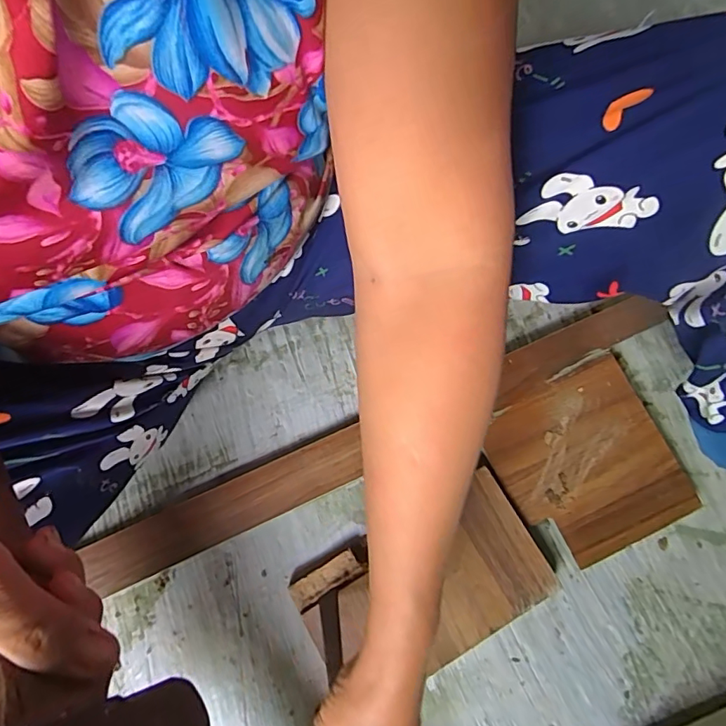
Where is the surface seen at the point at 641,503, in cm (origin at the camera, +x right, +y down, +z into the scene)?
(26.5, 13.4, 48.1)

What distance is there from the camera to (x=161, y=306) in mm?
290

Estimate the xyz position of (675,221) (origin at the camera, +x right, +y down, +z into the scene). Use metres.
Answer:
(0.158, -0.072, 0.256)

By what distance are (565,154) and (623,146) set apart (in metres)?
0.027

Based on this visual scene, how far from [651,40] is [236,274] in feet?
0.802

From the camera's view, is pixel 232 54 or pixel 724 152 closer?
pixel 232 54

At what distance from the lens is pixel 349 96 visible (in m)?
0.184

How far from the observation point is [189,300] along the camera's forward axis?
0.964 ft

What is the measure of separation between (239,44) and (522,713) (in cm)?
52.7

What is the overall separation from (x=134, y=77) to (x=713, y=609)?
59.0 centimetres

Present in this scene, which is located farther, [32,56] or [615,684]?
[615,684]

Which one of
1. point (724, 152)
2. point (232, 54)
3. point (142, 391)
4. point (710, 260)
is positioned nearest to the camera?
point (232, 54)

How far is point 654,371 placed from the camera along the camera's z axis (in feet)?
1.748

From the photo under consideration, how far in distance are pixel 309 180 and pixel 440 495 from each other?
20.4 centimetres

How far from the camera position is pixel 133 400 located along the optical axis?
14.14 inches

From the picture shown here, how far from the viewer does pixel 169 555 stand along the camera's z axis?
1.581 ft

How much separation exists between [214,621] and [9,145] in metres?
0.434

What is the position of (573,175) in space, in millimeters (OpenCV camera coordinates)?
(109, -97, 261)

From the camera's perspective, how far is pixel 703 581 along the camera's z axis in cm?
47.0

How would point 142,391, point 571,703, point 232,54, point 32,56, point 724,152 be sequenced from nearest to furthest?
point 32,56, point 232,54, point 724,152, point 142,391, point 571,703

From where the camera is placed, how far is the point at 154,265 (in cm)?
27.9

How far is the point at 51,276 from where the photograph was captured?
21.8 cm

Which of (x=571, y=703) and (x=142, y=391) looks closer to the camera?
(x=142, y=391)
